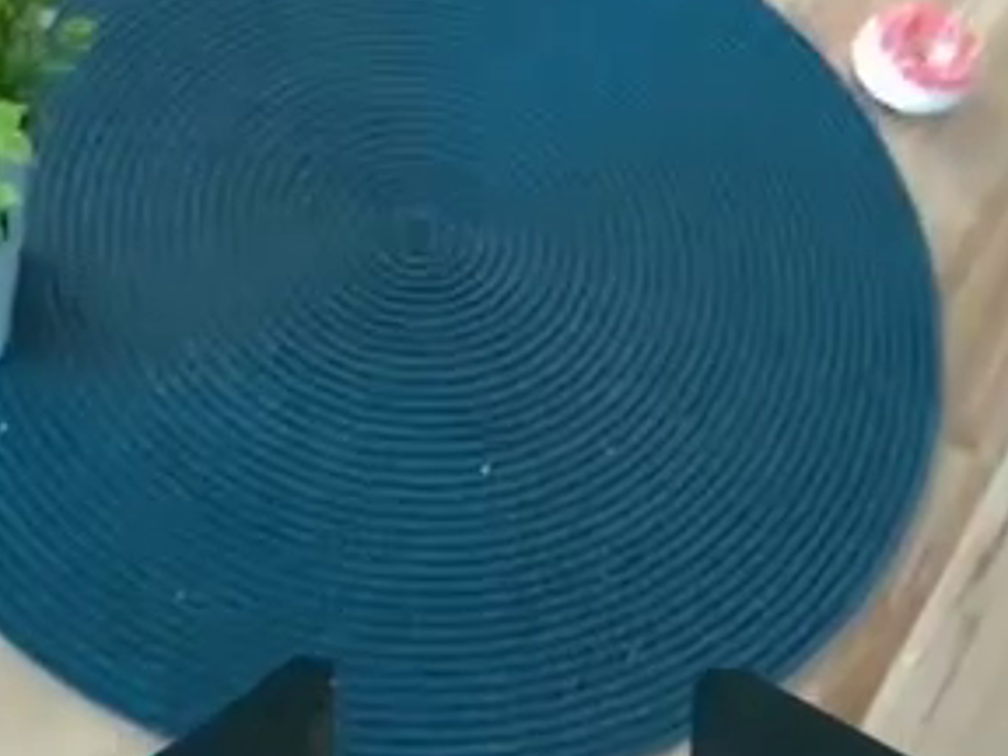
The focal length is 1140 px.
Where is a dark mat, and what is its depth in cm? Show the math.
Position in the image: (428, 271)
Edge pixels: (43, 130), (868, 583)
Span in the image = √((868 - 43)² + (583 - 130)²) = 941 px
Physical span ≈ 31.9 cm
Distance from the camera = focal length · physical span / span in the image = 1140 · 31.9 / 941 = 38.6 cm
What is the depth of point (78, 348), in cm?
36.2
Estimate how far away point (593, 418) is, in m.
0.38
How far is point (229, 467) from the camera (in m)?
0.35
